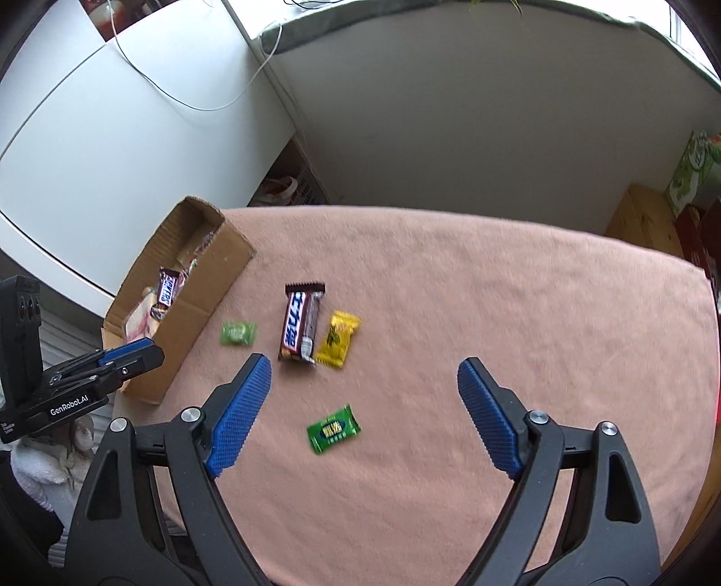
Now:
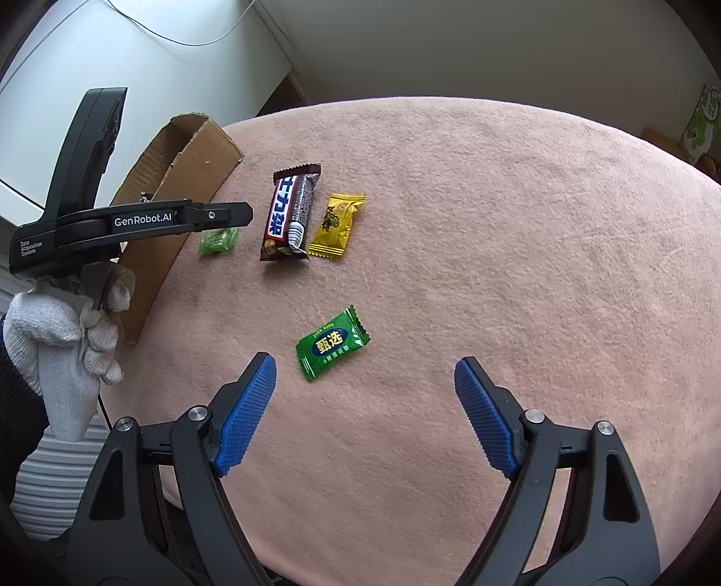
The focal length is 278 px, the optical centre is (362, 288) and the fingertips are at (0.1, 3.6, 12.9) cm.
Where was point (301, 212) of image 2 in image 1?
[310, 328]
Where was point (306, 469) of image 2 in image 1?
[312, 513]
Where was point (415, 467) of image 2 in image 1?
[391, 513]
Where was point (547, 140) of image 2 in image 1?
[515, 261]
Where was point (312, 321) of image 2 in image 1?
[319, 412]
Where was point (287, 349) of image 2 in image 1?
[300, 430]
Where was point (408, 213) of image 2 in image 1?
[392, 335]
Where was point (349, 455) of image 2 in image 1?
[344, 504]
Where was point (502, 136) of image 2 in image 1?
[476, 261]
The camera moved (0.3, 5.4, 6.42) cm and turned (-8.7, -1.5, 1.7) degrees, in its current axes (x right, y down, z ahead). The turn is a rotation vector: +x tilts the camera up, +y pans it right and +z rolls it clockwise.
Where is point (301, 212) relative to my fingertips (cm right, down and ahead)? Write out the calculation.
In image 1: (310, 328)
Lens distortion: small
With the camera's turn undone = (310, 328) rotated by (8.7, 1.5, -1.7) degrees = (319, 287)
Shift in y = 287 − 212 = 75 px
Pixels from centre = 287 − 288 = -1 px
Depth = (focal length × move down − pixels from centre × move ahead) ÷ shift = (278 × 5.4 − (-1) × 6.42) ÷ 75 = (1501.2 − (-6.42)) ÷ 75 = 1507.62 ÷ 75 = 20.1 cm
Right of the camera ≈ -4.6 cm
Down from the camera ≈ -5.7 cm
Offset = (right, down, depth) − fingertips = (-4.6, -5.7, 20.1) − (0.1, 3.6, 12.9) = (-4.7, -9.3, 7.2) cm
Between the fingers? no
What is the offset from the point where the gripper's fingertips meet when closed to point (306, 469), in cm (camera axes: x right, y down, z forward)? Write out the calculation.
In image 1: (312, 513)
Lens distortion: too large to triangulate
Estimated depth ≈ 14.9 cm
Right of the camera ≈ -3.6 cm
Down from the camera ≈ 11.7 cm
Offset = (right, down, depth) − fingertips = (-3.6, 11.7, 14.9) − (0.1, 3.6, 12.9) = (-3.7, 8.1, 2.0) cm
Between the fingers? no
